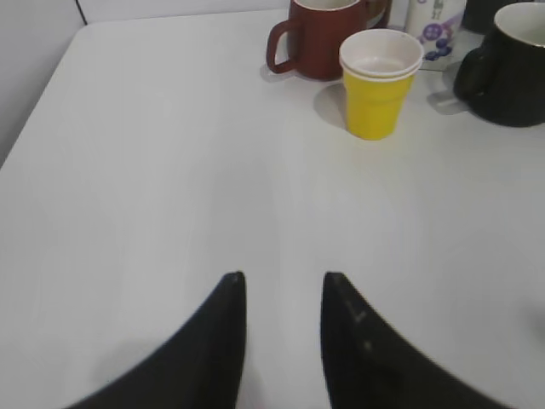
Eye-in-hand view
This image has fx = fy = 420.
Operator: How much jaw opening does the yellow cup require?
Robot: It measures about 5.9 cm.
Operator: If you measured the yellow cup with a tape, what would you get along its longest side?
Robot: Around 10.1 cm, longest side.
